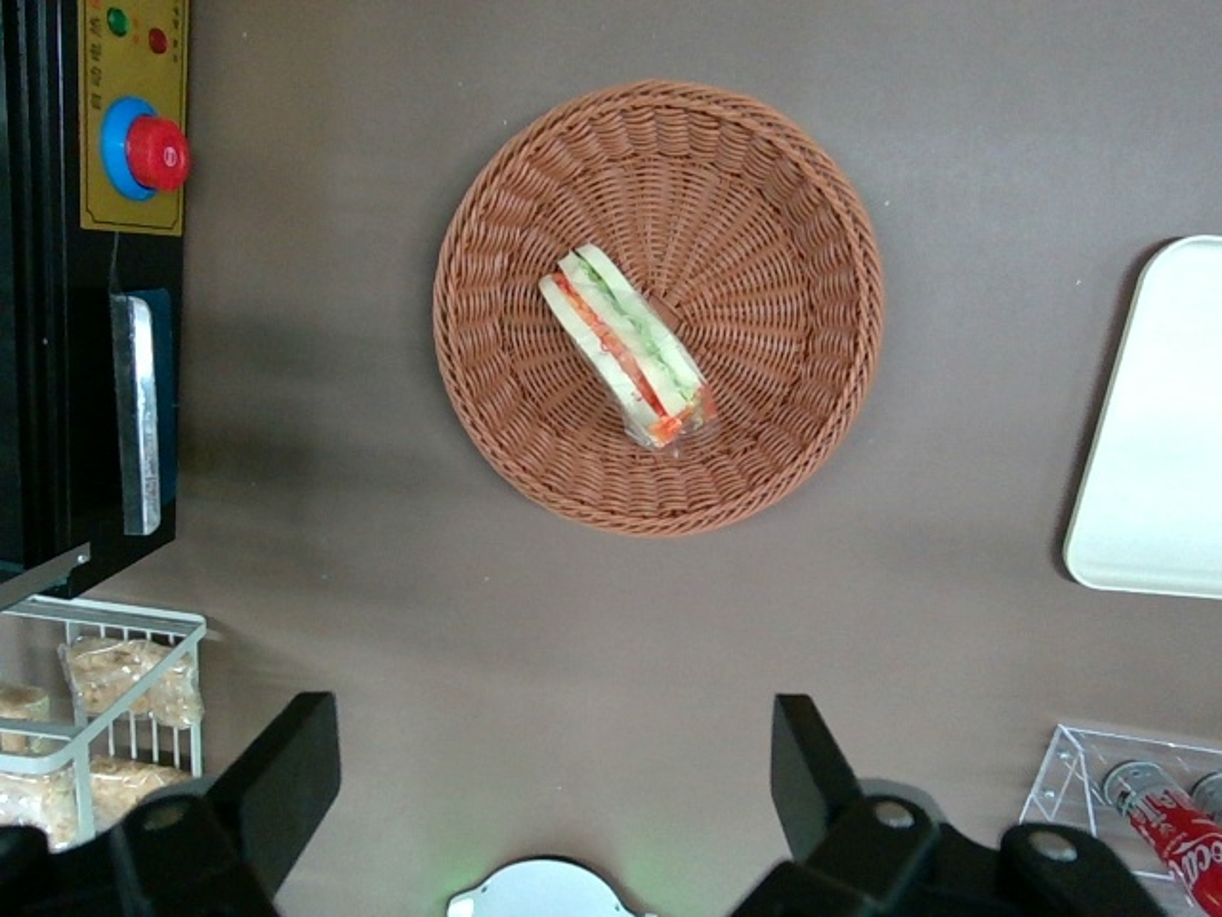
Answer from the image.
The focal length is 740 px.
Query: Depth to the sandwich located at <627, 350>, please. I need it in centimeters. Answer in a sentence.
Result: The camera sees the sandwich located at <627, 350> at a depth of 44.8 cm.
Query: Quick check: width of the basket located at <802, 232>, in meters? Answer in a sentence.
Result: The physical width of the basket located at <802, 232> comes out to 0.294 m.
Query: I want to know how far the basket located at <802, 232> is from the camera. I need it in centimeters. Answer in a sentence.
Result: Along the camera's viewing axis, the basket located at <802, 232> is 49.4 cm out.
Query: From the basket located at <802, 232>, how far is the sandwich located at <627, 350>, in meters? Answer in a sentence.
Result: The basket located at <802, 232> and the sandwich located at <627, 350> sit about 0.154 m from each other.
